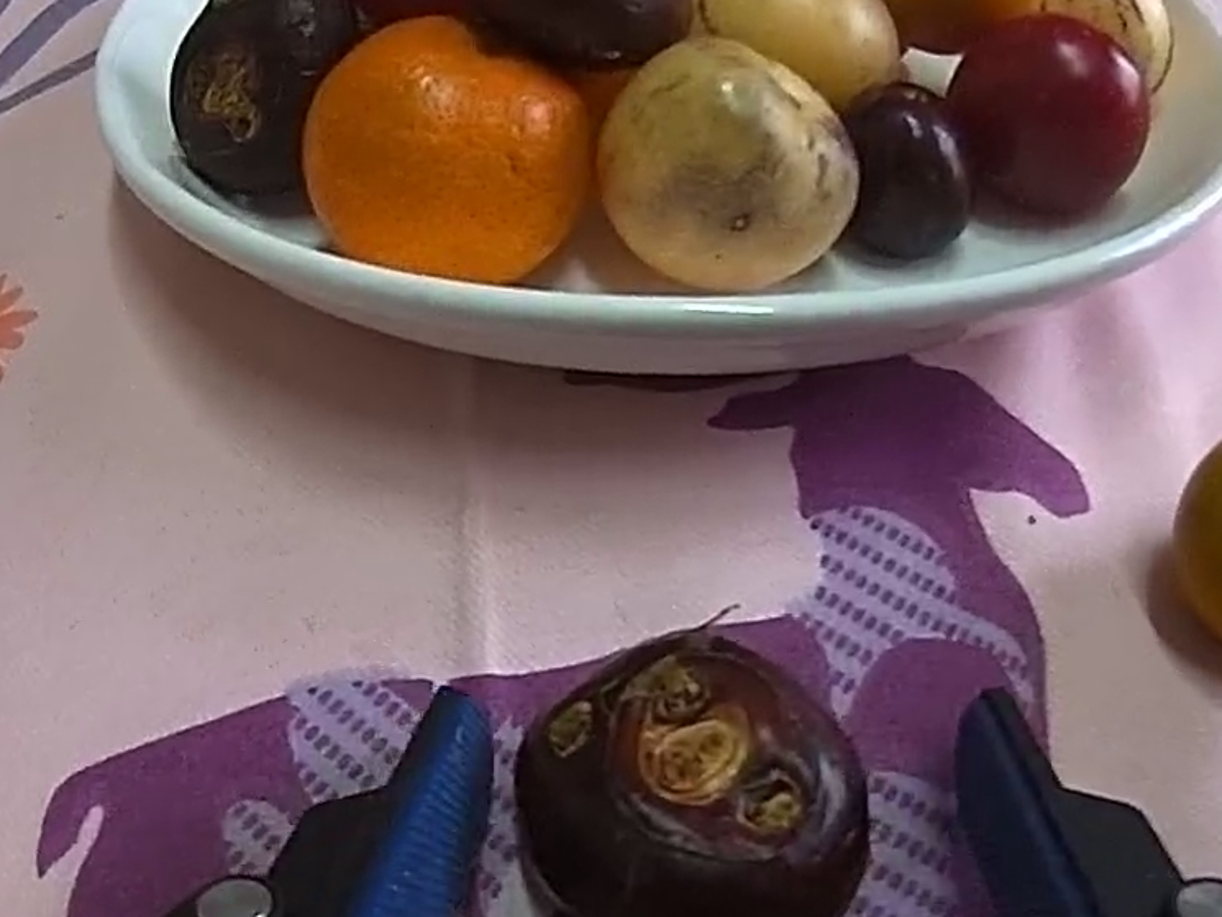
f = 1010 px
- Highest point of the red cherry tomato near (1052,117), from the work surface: 4.3 centimetres.
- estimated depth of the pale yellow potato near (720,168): 14.1 centimetres.
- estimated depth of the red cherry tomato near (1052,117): 16.7 centimetres.
